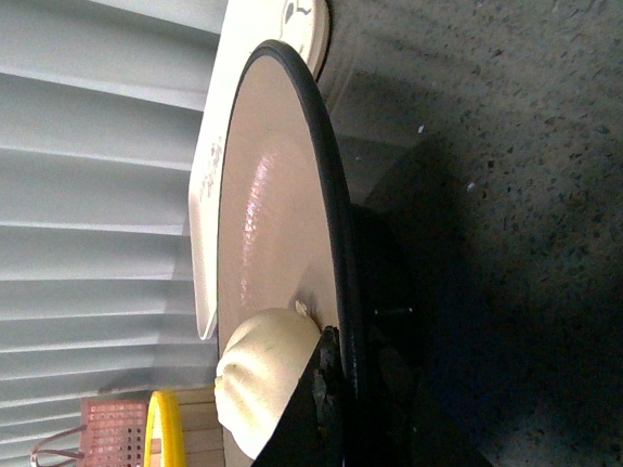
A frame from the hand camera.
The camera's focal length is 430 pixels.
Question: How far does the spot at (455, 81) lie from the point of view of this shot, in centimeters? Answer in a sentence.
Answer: From the lens, the spot at (455, 81) is about 15.5 centimeters away.

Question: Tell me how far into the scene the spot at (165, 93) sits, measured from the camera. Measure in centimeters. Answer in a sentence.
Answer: The estimated depth of the spot at (165, 93) from the camera is 56.0 centimeters.

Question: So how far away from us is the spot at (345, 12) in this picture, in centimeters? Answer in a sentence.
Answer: The depth of the spot at (345, 12) is 23.7 centimeters.

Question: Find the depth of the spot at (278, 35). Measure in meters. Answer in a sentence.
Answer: The z-distance from the camera to the spot at (278, 35) is 0.331 meters.

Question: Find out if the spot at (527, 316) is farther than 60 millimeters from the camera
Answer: yep

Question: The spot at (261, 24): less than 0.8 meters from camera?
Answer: yep

